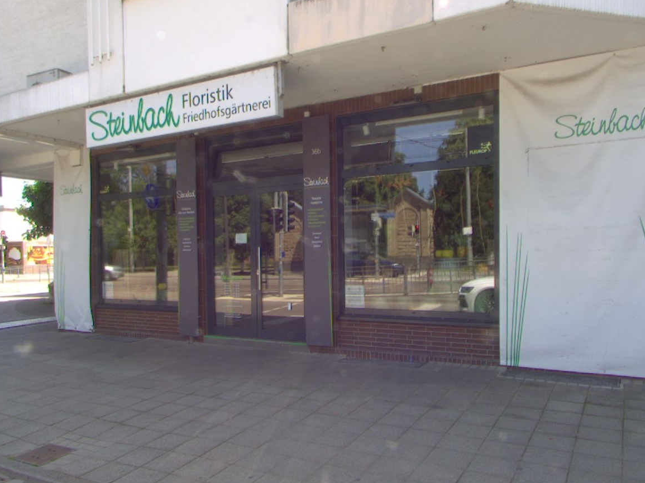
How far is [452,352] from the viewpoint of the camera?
21.8 feet

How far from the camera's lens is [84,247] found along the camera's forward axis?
381 inches

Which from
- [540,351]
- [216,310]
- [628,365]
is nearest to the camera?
[628,365]

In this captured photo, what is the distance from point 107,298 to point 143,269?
0.81 meters

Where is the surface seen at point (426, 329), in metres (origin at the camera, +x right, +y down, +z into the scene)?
(1.29, 1.06, 6.82)

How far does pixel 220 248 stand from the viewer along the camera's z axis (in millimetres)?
8862

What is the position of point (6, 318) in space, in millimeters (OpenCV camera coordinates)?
(-7567, 1777, 12706)

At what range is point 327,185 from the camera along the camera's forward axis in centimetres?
731

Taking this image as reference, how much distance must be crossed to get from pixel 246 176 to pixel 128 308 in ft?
9.90

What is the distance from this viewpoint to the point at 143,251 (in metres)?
9.88

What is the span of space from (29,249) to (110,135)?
193 ft

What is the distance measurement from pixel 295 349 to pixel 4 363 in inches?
162

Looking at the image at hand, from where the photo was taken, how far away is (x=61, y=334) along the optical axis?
9.52m

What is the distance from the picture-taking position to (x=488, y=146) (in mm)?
6529

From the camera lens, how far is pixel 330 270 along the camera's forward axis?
7.26m

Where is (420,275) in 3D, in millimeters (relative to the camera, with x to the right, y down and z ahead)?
(1430, 479, 8114)

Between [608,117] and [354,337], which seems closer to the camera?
[608,117]

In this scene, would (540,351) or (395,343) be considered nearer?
(540,351)

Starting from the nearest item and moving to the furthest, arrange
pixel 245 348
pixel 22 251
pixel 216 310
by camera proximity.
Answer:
pixel 245 348 → pixel 216 310 → pixel 22 251

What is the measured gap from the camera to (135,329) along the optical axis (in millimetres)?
9183

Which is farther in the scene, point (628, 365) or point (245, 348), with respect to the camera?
point (245, 348)

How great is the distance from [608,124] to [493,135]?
1171 mm

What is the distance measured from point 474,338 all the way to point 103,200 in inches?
268
